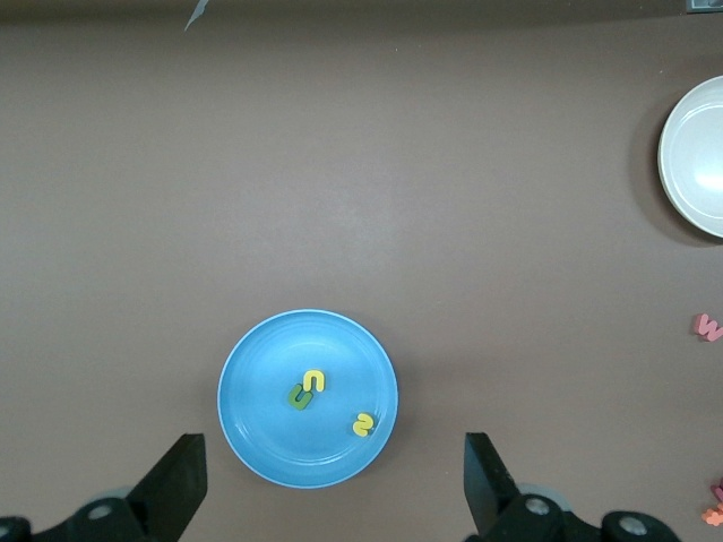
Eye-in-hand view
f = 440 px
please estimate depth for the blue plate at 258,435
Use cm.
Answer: 50
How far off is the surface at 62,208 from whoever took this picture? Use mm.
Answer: 499
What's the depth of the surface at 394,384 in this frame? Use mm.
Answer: 485
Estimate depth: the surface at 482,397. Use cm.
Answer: 51
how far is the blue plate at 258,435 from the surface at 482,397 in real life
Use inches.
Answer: 10
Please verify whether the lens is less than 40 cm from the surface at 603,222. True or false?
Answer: false
